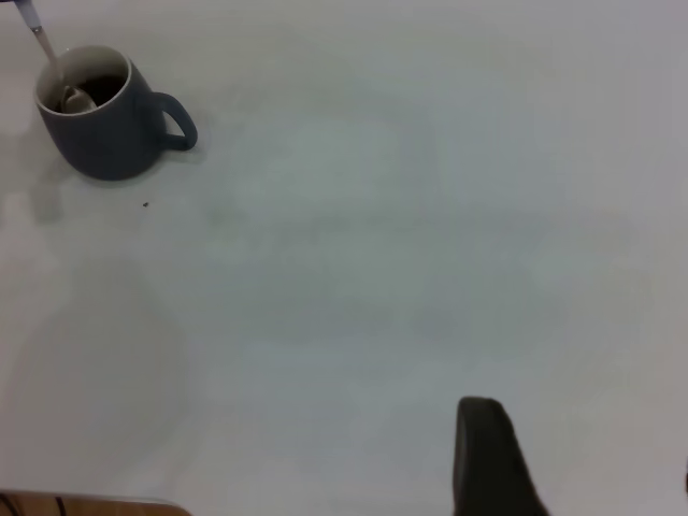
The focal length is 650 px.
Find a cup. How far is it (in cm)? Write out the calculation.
Position in the image: (103, 123)
Endpoints: (81, 48), (142, 171)
Size in the image = √((142 − 81)² + (171 − 48)²) = 137 px
Actual size ≈ 11.7 cm
Depth = focal length × actual size ÷ size in the image = 650 × 11.7 ÷ 137 = 55.5 cm
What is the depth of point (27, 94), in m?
0.659
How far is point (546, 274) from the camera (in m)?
0.535
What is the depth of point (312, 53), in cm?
67.5
